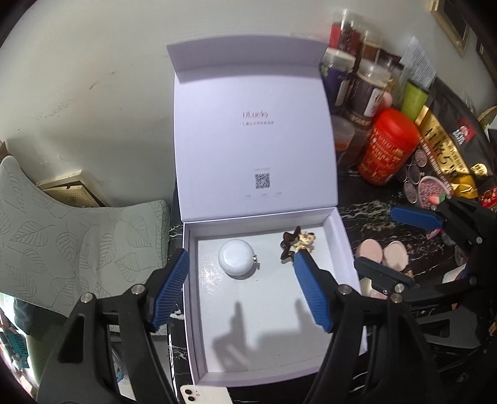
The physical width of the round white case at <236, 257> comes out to 5.0 centimeters.
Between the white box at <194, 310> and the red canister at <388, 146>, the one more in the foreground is the white box.
